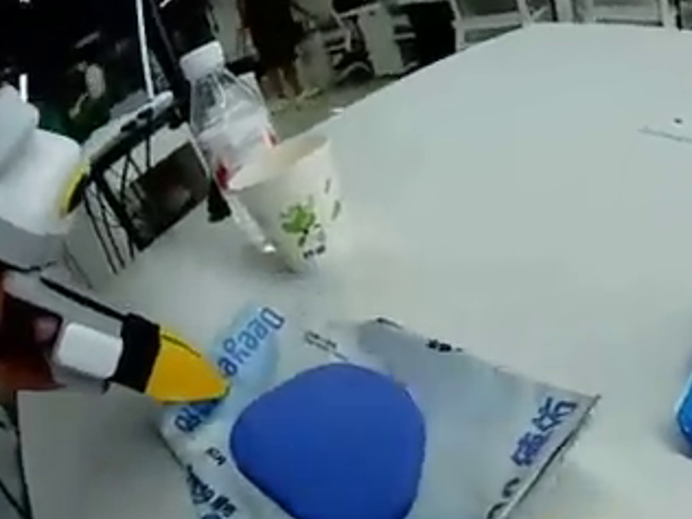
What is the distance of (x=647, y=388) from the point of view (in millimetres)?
163

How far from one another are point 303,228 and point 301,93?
176.08 inches

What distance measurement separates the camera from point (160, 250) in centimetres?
52.3

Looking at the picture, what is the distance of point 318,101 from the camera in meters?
4.048

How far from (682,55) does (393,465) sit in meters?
0.717

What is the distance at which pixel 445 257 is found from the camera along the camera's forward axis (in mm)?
293

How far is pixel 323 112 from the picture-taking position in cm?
362.6

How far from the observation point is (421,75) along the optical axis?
0.746 metres

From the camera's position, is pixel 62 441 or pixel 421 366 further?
pixel 62 441

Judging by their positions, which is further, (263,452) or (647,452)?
(263,452)

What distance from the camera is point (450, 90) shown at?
0.606 meters

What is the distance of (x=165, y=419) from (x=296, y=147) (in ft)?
0.677

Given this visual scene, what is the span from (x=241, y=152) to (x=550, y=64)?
0.498 m

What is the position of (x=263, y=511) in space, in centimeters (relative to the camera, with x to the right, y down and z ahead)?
(-4.0, 10.5, 17.7)

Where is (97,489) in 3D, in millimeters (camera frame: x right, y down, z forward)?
(-176, 139, 251)

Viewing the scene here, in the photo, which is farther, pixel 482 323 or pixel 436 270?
pixel 436 270

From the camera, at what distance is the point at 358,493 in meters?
0.161

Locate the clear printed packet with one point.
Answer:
(368, 441)
